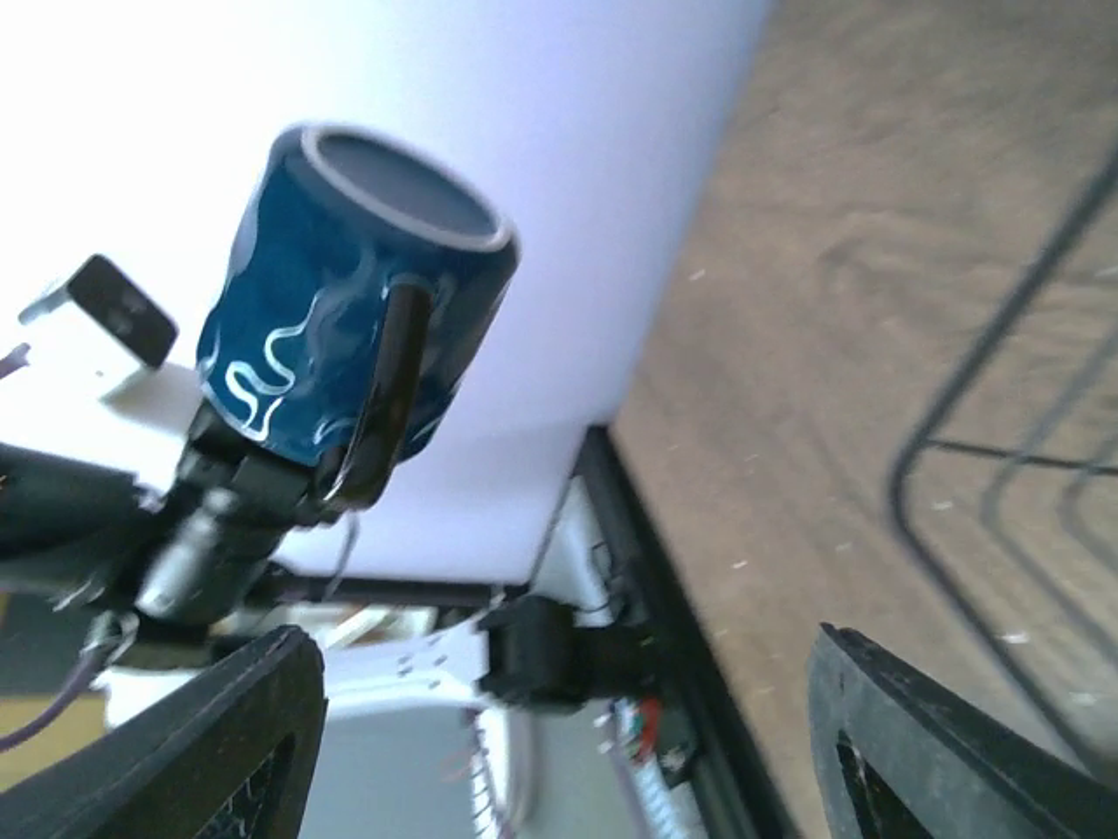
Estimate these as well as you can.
What's the grasp width for the dark blue mug? (in cm) -> ~7.8 centimeters
Give me a length estimate for the dark blue mug. (in cm) -> ~11.0 centimeters
Say the depth of the dark blue mug. (in cm) -> ~18.9 centimeters
